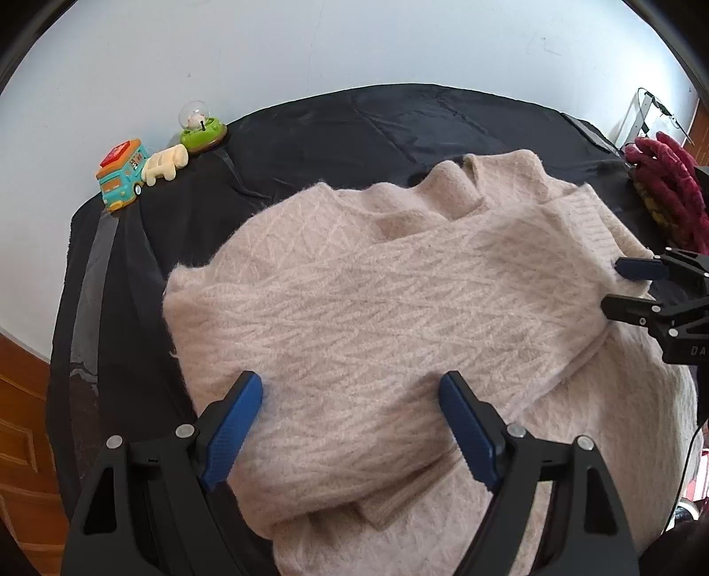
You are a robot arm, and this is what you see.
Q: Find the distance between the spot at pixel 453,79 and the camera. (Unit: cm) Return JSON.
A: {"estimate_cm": 34.0}
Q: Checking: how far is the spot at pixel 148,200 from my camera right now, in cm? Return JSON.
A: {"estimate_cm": 22.6}
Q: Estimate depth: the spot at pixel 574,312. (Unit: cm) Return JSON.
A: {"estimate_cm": 12.2}
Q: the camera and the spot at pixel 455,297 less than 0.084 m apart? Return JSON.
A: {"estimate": false}
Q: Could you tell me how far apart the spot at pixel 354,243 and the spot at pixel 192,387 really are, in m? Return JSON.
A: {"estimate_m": 0.121}
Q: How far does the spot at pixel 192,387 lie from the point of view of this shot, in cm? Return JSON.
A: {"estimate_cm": 11.1}
